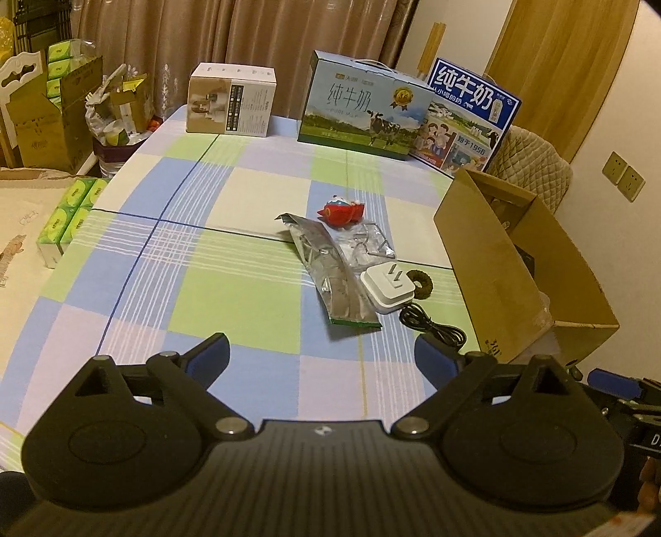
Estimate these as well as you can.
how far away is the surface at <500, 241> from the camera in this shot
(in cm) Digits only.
36.4
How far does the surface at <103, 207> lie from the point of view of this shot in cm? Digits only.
38.5
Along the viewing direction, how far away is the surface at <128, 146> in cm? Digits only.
88.7
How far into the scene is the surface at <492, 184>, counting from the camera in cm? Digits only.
49.9
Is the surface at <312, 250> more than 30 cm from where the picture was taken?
Yes.
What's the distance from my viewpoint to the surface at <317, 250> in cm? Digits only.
35.9
